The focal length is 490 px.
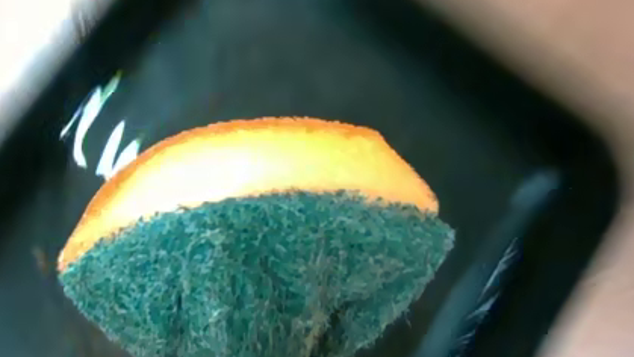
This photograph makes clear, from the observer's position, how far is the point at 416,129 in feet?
0.66

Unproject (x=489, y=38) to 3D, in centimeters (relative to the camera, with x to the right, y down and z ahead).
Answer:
(7.1, -5.9, 21.4)

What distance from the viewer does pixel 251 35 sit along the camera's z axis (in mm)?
188

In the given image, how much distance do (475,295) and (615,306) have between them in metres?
0.06

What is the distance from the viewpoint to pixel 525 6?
0.716ft

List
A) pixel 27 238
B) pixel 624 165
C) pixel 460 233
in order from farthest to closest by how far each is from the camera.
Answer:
pixel 624 165 → pixel 460 233 → pixel 27 238

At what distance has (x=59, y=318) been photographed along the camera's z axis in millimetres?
168

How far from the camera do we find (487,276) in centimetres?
20.2

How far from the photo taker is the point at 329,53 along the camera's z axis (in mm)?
194

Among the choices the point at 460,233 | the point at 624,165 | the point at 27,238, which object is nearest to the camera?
the point at 27,238

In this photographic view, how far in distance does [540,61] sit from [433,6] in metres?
0.05

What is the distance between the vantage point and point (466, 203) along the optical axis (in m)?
0.20

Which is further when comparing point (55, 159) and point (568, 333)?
point (568, 333)

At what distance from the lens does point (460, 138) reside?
20.3 cm

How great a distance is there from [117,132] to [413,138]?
0.11 m

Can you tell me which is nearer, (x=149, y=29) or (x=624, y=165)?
(x=149, y=29)

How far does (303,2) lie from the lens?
0.633 feet

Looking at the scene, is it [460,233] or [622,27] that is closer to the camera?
[460,233]

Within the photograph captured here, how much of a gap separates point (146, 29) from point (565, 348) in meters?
0.21

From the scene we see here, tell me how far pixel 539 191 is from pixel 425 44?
0.244ft

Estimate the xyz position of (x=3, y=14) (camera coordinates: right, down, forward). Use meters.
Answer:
(-0.117, -0.062, 0.170)

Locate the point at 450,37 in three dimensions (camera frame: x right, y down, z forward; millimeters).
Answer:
(53, -57, 205)

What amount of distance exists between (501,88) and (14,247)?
196 mm
